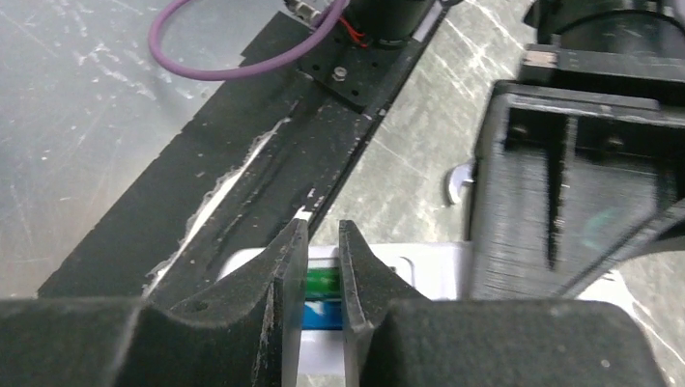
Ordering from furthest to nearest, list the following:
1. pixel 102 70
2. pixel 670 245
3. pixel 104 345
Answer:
pixel 102 70
pixel 670 245
pixel 104 345

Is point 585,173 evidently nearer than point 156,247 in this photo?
Yes

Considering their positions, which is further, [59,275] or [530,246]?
[59,275]

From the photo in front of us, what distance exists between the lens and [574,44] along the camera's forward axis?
0.165 metres

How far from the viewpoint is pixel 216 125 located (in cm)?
31.8

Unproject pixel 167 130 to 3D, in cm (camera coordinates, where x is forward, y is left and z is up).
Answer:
(30.6, 12.9, 4.6)

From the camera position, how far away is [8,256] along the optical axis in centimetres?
25.0

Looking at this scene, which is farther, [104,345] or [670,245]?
[670,245]

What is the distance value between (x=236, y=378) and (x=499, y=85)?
0.433 ft

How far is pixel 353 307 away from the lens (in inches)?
3.01

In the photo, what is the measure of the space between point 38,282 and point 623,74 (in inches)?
12.27

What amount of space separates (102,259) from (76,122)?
10.2 cm

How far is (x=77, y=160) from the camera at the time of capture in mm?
281

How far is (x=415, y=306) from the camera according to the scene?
3.3cm

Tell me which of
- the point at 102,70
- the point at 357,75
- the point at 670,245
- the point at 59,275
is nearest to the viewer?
the point at 670,245

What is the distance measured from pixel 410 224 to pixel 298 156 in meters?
0.105

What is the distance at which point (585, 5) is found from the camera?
0.170 meters

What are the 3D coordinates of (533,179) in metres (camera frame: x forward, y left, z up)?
(0.140, -0.064, 0.005)

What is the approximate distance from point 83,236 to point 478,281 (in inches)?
9.73

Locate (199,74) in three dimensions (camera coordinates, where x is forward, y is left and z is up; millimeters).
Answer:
(278, 96, 80)

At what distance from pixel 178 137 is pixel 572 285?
0.271 meters

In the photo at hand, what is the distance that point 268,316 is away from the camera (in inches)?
2.92

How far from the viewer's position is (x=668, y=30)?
0.518ft
